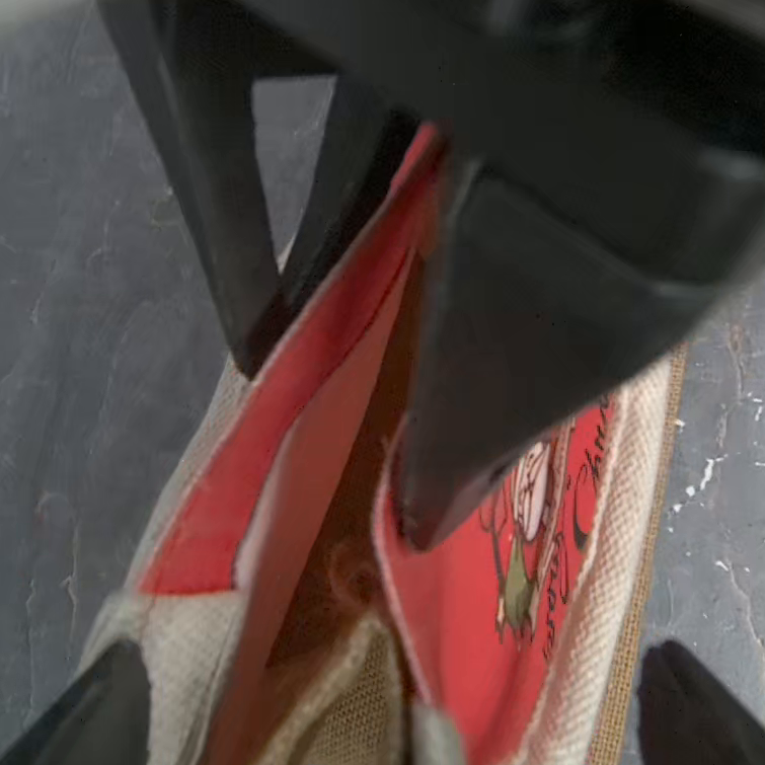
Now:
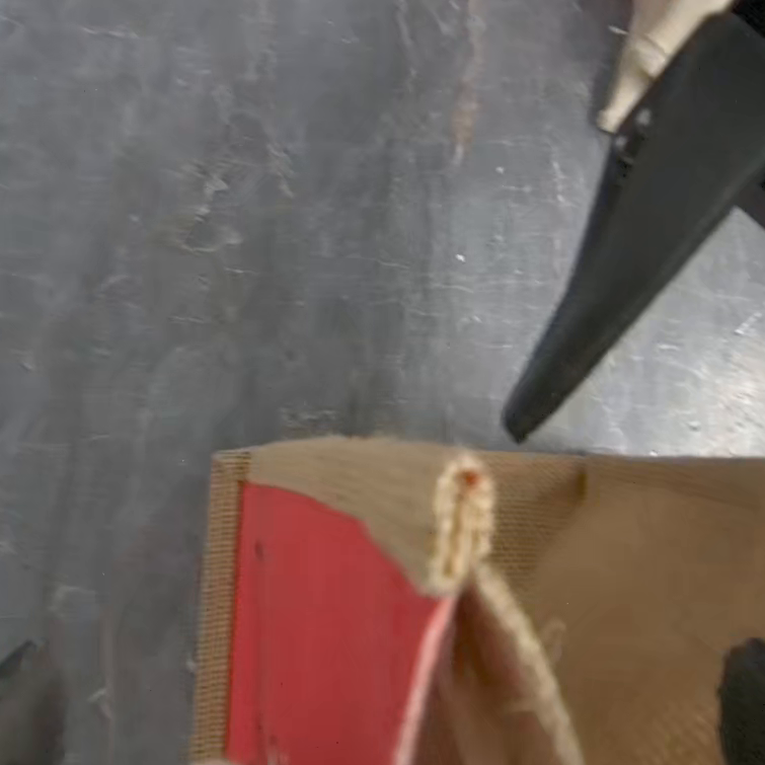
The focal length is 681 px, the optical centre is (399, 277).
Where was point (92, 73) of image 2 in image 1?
[94, 92]
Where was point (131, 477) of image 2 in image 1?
[102, 407]
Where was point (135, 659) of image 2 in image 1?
[96, 554]
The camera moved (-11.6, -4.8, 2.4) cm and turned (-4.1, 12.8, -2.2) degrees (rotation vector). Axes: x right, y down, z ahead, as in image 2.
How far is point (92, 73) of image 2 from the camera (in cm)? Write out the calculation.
Match in image 1: (94, 92)
Lens distortion: small, but non-square pixels can throw off triangulation
Estimated depth ≈ 32.5 cm
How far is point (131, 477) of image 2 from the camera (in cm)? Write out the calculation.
Match in image 1: (102, 407)
Lens distortion: small, but non-square pixels can throw off triangulation
Estimated depth ≈ 29.0 cm
